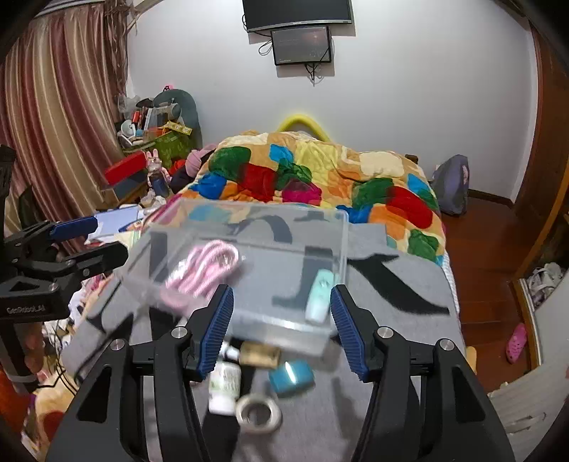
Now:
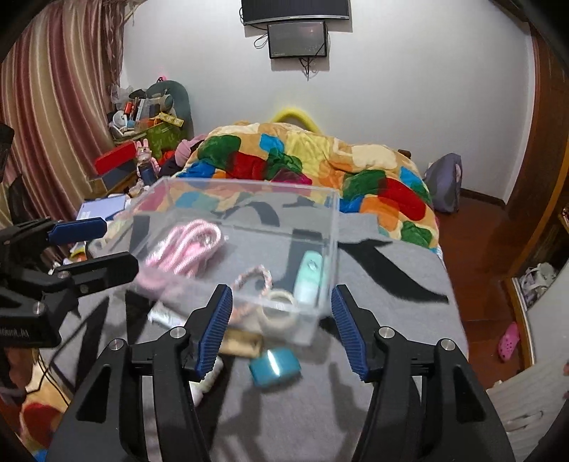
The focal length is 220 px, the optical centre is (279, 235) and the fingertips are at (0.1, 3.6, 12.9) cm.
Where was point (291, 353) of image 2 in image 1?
[306, 364]
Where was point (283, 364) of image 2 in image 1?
[299, 373]
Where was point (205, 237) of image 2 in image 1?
[224, 258]
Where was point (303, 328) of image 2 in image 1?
[315, 341]
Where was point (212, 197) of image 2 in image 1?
[225, 210]
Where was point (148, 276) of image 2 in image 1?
[171, 295]
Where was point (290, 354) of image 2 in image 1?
[305, 365]
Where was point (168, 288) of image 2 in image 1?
[191, 306]
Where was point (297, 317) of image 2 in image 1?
[310, 331]
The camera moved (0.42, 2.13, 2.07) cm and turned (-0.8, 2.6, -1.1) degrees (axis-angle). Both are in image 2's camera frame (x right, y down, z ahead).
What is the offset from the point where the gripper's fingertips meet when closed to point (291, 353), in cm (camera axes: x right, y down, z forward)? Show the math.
Same point in image 1: (306, 364)
Lens distortion: too large to triangulate
Estimated depth ≈ 15.0 cm
Right of the camera ≈ 0.9 cm
Down from the camera ≈ 8.9 cm
Offset = (right, down, depth) - fingertips = (0.9, 8.9, 15.0) - (0.1, 3.6, 12.9) = (0.8, 5.3, 2.1) cm
Between the fingers? no
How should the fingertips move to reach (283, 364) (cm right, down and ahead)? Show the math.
Same point in image 1: (299, 373)
Lens distortion: too large to triangulate
Estimated depth ≈ 14.0 cm
Right of the camera ≈ 0.3 cm
Down from the camera ≈ 9.3 cm
Offset = (right, down, depth) - fingertips = (0.3, 9.3, 14.0) - (0.1, 3.6, 12.9) = (0.2, 5.7, 1.1) cm
Between the fingers? no
